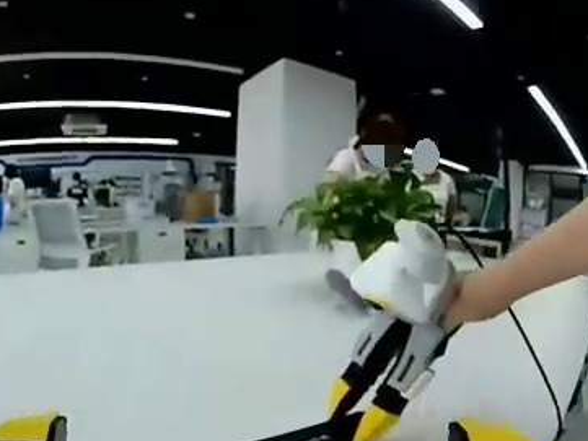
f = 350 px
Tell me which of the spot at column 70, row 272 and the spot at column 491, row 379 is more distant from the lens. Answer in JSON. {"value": "spot at column 70, row 272"}
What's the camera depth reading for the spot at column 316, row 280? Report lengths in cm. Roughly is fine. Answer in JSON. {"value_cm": 95}
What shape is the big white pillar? It is a tall rectangular block.
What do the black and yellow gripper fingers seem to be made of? They seem to be made of plastic.
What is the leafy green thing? Plant
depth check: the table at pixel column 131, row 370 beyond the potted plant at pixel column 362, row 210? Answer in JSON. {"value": false}
